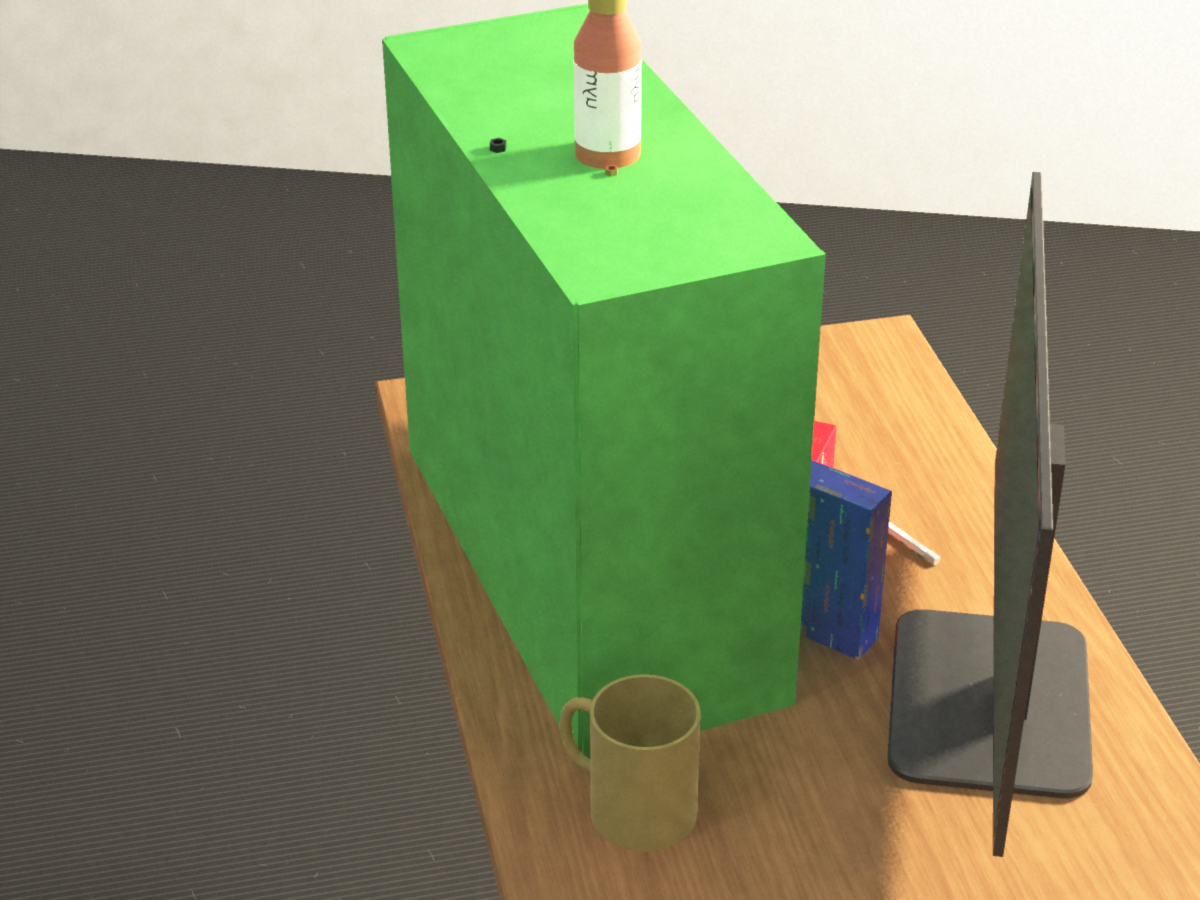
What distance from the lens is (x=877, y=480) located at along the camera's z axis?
2.13 m

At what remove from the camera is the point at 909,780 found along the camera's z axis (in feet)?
5.85

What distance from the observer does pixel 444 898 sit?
2.87 meters

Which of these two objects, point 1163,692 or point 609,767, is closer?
point 609,767

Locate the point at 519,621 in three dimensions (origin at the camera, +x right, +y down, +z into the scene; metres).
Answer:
(-0.071, 0.152, 1.893)

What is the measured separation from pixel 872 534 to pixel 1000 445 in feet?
0.63

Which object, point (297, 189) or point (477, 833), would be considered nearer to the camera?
point (477, 833)

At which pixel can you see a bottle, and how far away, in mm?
[607, 87], 1667 mm

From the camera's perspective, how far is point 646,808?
169.4 centimetres

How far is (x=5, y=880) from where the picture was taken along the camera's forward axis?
2897 mm

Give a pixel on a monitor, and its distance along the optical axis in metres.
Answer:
[961,644], 1.912 metres

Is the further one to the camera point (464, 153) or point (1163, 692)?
point (1163, 692)

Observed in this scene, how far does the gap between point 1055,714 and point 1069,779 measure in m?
0.08

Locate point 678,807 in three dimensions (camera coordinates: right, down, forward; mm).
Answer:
(63, 285, 1706)

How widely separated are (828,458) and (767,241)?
494 mm

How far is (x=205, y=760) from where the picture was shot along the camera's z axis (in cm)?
308.5

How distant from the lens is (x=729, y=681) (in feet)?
5.96

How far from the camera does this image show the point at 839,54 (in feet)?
13.81

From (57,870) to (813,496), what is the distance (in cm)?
150.8
